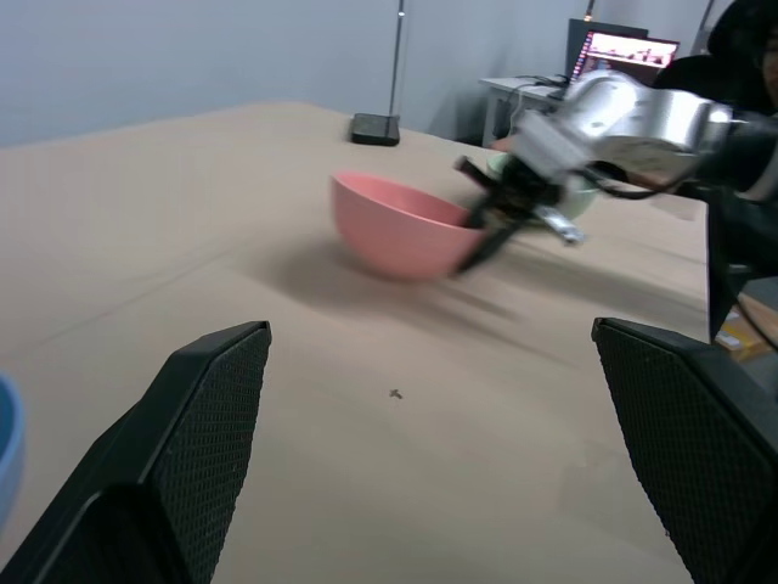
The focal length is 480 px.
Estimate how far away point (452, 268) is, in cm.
37.7
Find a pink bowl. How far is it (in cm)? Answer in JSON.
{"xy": [395, 226], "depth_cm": 34.6}
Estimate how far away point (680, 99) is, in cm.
33.5
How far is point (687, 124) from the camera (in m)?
0.333
